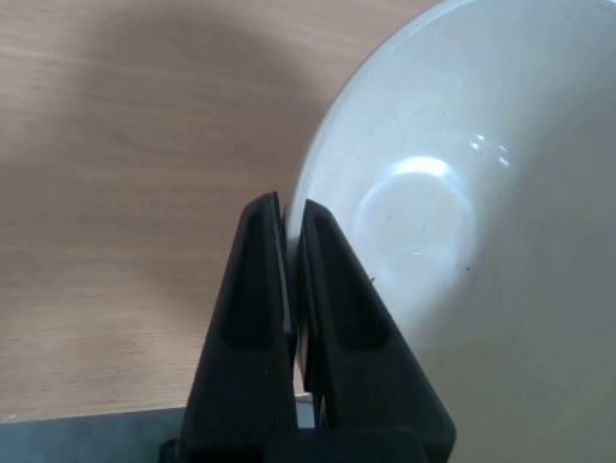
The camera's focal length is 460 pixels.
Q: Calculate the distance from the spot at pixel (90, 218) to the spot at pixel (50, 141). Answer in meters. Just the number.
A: 0.034
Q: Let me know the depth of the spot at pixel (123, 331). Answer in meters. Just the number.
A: 0.171
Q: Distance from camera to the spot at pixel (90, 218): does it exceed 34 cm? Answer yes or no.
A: No.
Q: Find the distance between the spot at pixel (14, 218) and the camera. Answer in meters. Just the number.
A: 0.156
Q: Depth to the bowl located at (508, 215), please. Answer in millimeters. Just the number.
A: 186
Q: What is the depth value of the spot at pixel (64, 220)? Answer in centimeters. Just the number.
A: 16.4
